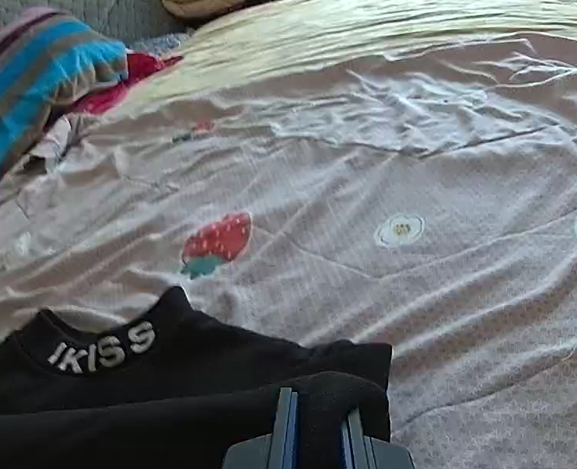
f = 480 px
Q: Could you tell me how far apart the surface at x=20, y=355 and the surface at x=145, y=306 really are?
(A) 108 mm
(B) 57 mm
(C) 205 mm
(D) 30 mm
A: (A) 108 mm
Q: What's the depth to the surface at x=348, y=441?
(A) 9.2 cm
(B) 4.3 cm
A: (A) 9.2 cm
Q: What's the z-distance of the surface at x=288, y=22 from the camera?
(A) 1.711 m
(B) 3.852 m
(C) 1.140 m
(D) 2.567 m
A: (C) 1.140 m
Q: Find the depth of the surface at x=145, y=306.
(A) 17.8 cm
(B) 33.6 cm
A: (B) 33.6 cm
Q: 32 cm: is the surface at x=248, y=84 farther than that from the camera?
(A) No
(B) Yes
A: (B) Yes
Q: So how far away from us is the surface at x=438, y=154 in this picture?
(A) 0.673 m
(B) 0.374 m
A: (B) 0.374 m
